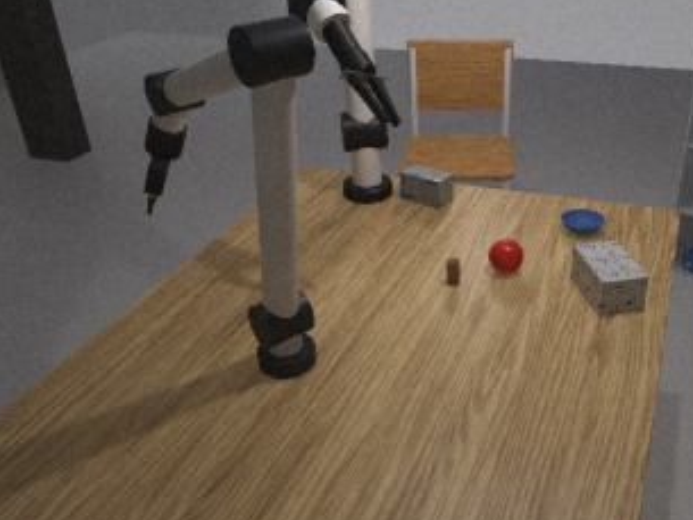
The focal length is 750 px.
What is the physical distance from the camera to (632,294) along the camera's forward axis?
1329mm

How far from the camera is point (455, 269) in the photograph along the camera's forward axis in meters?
1.459

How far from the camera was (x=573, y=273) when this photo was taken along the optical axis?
145.3 cm

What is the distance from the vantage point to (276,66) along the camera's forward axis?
37.56 inches

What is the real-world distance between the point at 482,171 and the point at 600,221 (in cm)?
120.6

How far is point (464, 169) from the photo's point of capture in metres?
2.841

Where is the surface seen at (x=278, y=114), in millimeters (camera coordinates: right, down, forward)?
(-85, -189, 1006)

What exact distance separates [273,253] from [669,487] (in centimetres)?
144.2

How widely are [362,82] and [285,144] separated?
0.322 metres

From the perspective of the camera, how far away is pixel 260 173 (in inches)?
42.07

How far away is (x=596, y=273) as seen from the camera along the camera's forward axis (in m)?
1.338

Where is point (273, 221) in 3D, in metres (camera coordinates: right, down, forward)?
(-0.102, -0.055, 1.108)

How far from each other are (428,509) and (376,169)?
101.2cm

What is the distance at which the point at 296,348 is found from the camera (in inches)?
49.83
